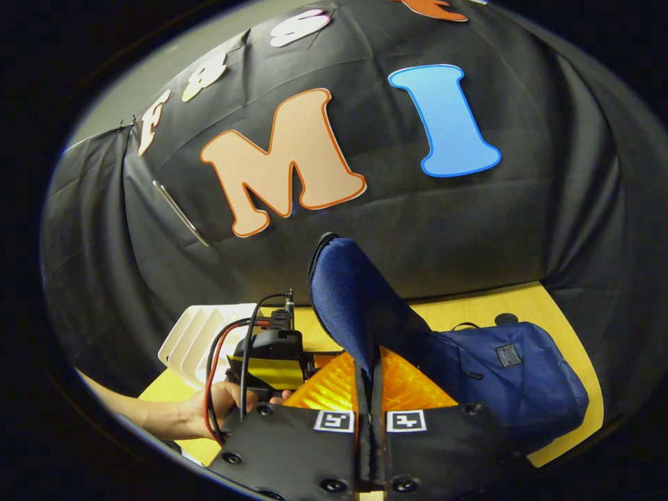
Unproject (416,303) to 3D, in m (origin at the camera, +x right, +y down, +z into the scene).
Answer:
(0.212, 0.157, 0.538)

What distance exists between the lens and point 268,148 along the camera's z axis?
16.66 inches

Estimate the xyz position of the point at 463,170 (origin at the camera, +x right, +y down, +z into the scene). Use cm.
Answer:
(23.9, -17.7, 34.8)

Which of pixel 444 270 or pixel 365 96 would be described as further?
pixel 444 270

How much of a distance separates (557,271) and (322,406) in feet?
2.149

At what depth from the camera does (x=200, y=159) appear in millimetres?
472

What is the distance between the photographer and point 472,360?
26.9 cm

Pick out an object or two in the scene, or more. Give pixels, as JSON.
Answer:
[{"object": "white bookshelf", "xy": [195, 337]}]

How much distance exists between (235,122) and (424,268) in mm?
606

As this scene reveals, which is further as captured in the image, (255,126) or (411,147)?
(255,126)

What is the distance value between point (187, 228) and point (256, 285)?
0.333m

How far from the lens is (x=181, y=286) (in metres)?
0.839

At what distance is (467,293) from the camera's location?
497 mm

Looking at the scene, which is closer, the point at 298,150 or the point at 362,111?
the point at 362,111

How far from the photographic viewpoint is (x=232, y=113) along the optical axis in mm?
405

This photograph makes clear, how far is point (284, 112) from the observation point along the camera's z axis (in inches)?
14.83

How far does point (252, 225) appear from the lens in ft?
1.763

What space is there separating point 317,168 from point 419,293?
1.354 feet
